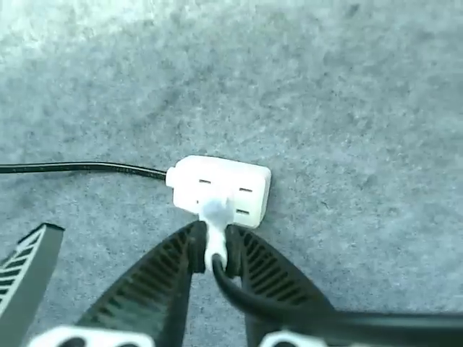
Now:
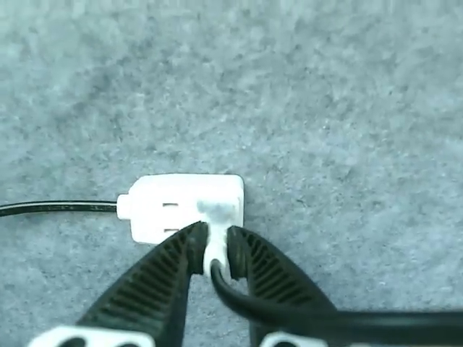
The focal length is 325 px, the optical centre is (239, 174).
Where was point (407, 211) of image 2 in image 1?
[420, 219]
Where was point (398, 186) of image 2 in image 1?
[412, 196]
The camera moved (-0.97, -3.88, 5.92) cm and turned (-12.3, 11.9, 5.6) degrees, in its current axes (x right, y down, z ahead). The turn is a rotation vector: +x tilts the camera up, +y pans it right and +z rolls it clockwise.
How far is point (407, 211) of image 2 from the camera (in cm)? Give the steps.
In image 1: (420, 219)
Lens distortion: small
With the camera's turn undone = (420, 219) rotated by (12.3, -11.9, -5.6) degrees = (339, 135)
Shift in y = 135 - 211 = -76 px
Pixels from centre = 135 - 174 = -39 px
Depth = (focal length × move down - pixels from centre × move ahead) / shift = (325 × (-3.88) - (-39) × 5.92) / (-76) = (-1261 - (-230.88)) / (-76) = -1030.12 / (-76) = 13.6 cm
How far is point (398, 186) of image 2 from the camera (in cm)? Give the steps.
In image 1: (412, 196)
Lens distortion: small
With the camera's turn undone = (412, 196) rotated by (12.3, -11.9, -5.6) degrees = (332, 114)
Shift in y = 114 - 186 = -72 px
Pixels from centre = 114 - 174 = -60 px
Depth = (focal length × move down - pixels from centre × move ahead) / shift = (325 × (-3.88) - (-60) × 5.92) / (-72) = (-1261 - (-355.2)) / (-72) = -905.8 / (-72) = 12.6 cm
